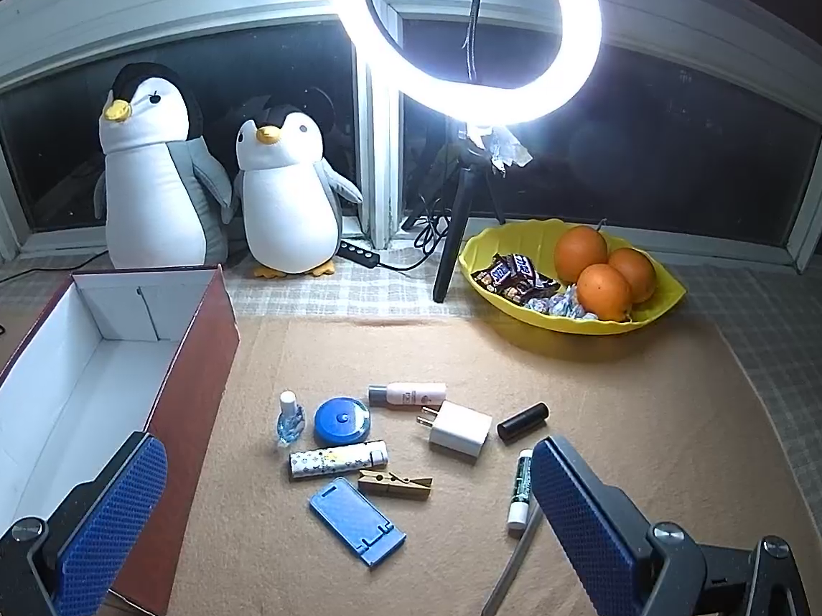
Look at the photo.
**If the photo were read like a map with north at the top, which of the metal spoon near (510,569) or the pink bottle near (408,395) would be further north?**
the pink bottle

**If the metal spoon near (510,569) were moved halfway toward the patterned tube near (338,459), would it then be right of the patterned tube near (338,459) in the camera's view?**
yes

